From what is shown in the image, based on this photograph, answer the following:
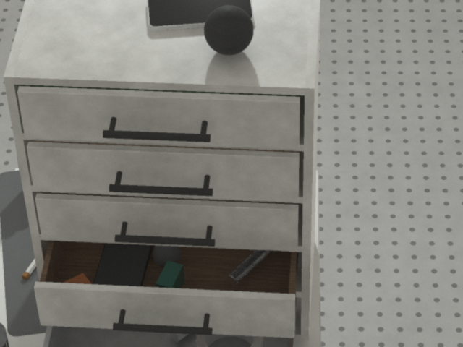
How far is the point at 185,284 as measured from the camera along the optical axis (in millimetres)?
2257

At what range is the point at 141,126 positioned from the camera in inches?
79.19

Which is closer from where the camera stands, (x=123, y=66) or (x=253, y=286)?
(x=123, y=66)

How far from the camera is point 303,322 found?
2.295m

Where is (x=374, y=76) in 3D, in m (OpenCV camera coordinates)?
(0.376, -0.256, 3.915)

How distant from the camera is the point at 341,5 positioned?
4128 millimetres

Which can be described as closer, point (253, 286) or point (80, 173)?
point (80, 173)

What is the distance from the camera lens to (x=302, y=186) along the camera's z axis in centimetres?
211.4

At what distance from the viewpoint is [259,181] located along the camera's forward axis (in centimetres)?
206.7

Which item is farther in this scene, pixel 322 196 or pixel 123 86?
pixel 322 196

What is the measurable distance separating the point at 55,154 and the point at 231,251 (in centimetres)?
37.3

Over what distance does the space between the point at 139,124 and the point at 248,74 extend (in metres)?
0.164

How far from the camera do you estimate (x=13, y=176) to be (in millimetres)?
2597

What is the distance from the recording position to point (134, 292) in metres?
2.137

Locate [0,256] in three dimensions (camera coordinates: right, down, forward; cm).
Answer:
(-38.3, 13.8, 246.5)

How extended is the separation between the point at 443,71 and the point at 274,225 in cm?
189.4

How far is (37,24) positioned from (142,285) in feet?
1.455

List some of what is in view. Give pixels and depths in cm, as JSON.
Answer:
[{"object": "block", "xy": [171, 276], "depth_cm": 221.7}]
